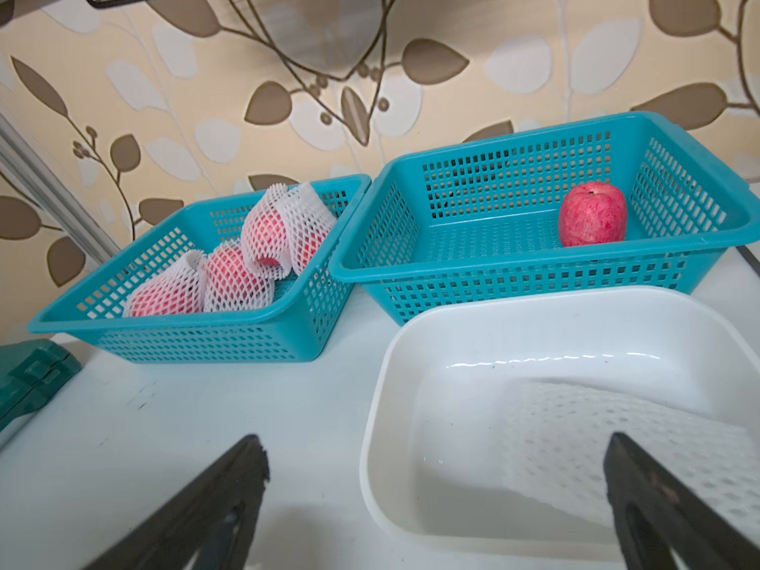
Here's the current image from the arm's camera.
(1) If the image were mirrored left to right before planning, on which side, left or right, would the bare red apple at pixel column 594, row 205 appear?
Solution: Left.
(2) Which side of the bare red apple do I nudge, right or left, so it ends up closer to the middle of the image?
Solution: Right.
